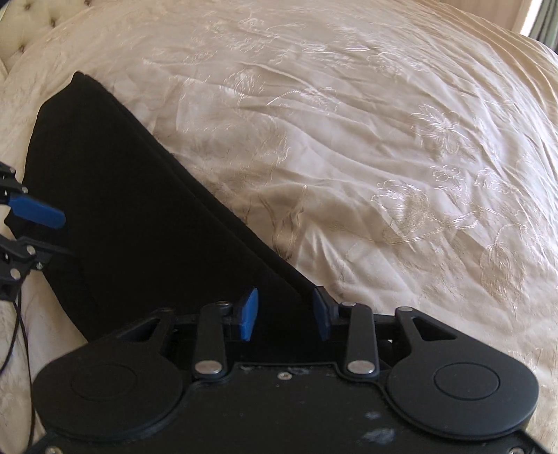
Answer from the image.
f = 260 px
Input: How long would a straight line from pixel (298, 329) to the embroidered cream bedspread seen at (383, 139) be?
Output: Around 18.8 centimetres
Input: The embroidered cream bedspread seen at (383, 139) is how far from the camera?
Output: Around 22.6 centimetres
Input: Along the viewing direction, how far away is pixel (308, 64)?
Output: Around 27.9 centimetres
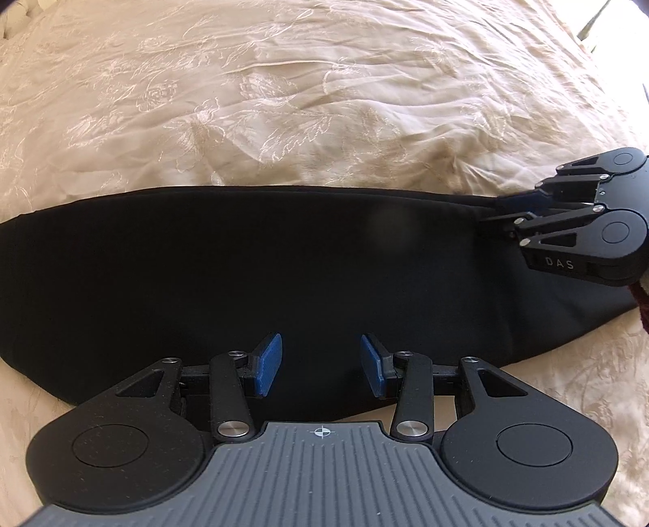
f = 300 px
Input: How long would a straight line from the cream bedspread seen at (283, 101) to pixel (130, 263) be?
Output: Around 19.0 centimetres
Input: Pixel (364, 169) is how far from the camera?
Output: Around 22.8 centimetres
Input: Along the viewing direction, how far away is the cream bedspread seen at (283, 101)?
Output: Around 24.3 centimetres
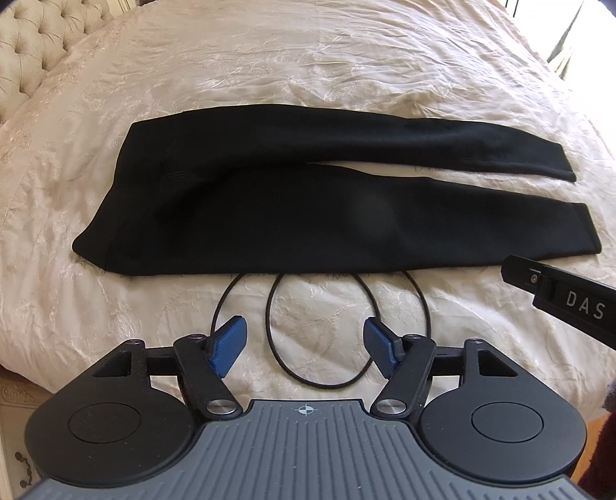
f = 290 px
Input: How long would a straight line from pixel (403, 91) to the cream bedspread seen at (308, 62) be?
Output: Around 20.6 centimetres
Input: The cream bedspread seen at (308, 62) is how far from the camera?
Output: Around 49.1 centimetres
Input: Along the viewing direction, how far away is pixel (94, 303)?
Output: Around 29.1 centimetres
